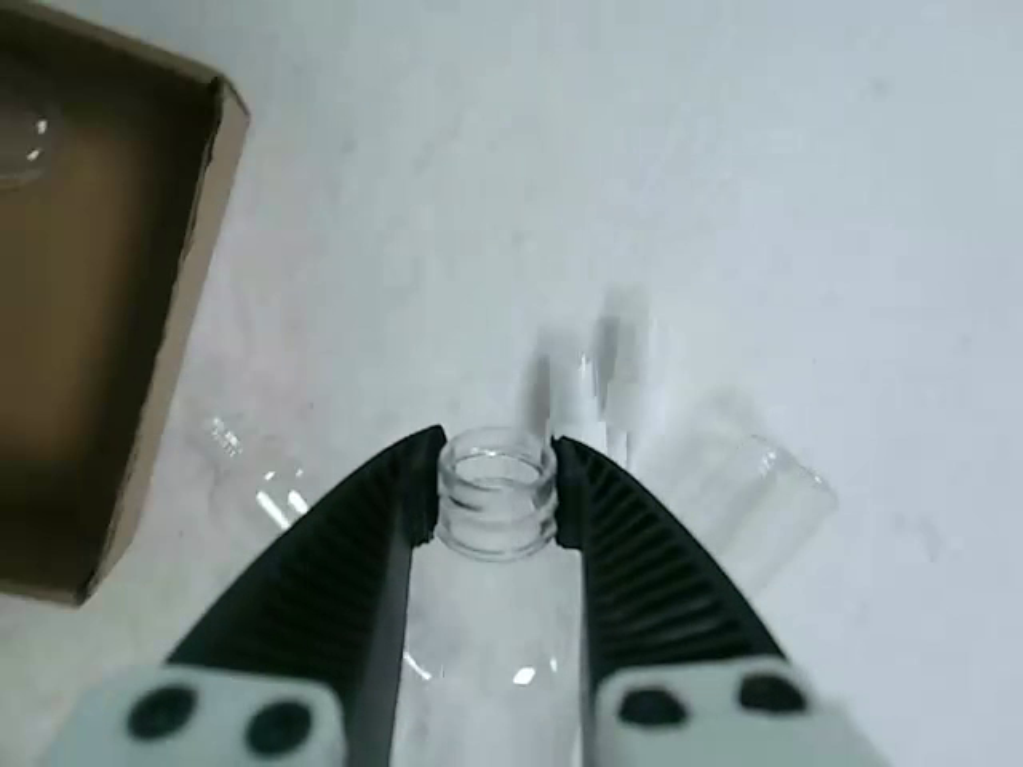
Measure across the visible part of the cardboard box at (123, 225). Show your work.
Actual span ≈ 15.2 cm
Edges: (123, 37), (123, 550)
Span in the image = 550 - 37 = 513 px
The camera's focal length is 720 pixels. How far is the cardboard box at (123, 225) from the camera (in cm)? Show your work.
Distance from the camera = focal length * actual span / span in the image = 720 * 15.2 / 513 = 21.3 cm
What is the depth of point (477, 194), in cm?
25.3
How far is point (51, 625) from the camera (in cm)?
23.6
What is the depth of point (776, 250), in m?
0.276
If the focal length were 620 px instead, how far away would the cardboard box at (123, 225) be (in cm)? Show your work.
Distance from the camera = focal length * actual span / span in the image = 620 * 15.2 / 513 = 18.4 cm
